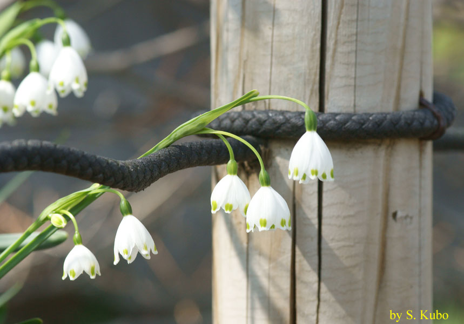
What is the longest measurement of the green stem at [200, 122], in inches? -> 1.9 inches
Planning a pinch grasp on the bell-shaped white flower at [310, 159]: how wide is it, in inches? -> 0.5 inches
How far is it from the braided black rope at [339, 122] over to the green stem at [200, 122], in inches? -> 2.1 inches
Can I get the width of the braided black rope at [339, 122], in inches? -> 0.4 inches
